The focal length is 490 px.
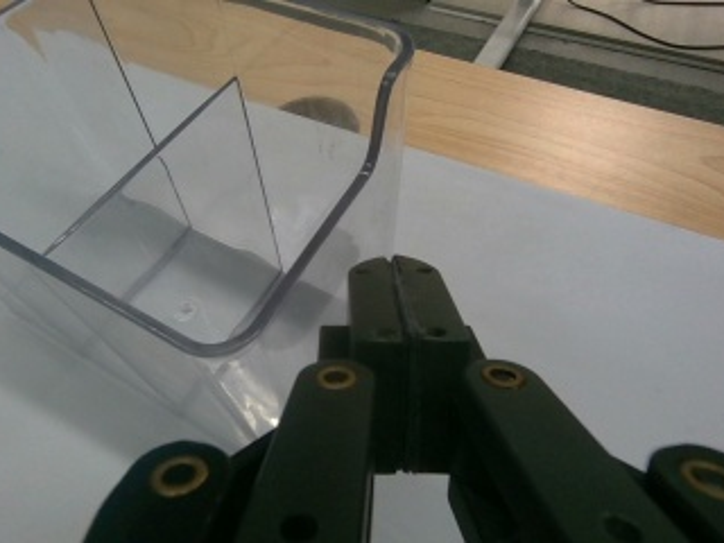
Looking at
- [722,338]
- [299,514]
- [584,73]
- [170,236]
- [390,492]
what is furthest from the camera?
[584,73]

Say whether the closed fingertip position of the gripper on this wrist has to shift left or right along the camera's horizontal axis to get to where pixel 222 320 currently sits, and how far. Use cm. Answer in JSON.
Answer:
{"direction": "left", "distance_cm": 5.3}

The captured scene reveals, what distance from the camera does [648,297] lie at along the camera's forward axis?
6.72 inches

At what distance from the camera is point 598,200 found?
0.224 metres

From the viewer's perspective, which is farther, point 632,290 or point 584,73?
point 584,73

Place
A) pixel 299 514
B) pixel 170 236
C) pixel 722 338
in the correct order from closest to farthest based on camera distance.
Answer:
pixel 299 514
pixel 722 338
pixel 170 236

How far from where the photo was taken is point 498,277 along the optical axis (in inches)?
6.93

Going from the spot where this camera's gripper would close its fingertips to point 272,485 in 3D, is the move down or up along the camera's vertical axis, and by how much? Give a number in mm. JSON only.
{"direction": "down", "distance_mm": 16}

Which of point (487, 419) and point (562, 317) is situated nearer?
point (487, 419)

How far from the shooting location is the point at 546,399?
6.6 cm

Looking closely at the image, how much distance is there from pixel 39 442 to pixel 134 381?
0.106 ft

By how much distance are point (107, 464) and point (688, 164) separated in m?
0.269

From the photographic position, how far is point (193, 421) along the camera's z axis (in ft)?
0.456

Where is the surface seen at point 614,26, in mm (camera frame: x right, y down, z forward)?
(699, -682, 1379)

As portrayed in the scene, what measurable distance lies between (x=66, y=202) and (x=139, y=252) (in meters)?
0.051

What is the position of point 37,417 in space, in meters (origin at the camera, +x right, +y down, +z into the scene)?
(-0.101, 0.045, 0.148)

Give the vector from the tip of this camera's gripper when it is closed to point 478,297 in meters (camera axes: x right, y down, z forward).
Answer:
(0.035, 0.003, 0.059)

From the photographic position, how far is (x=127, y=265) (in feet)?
0.587

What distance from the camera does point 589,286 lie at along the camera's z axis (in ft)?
0.569

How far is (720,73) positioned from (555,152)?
4.521ft

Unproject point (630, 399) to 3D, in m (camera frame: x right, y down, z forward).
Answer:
(0.081, 0.039, 0.151)

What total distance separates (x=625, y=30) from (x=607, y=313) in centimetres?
151.7

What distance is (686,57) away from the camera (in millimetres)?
1298

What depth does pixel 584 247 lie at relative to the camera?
183 mm

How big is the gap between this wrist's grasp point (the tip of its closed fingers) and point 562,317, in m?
0.083

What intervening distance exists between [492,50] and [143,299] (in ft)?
4.235

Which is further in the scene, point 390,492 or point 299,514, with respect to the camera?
point 390,492
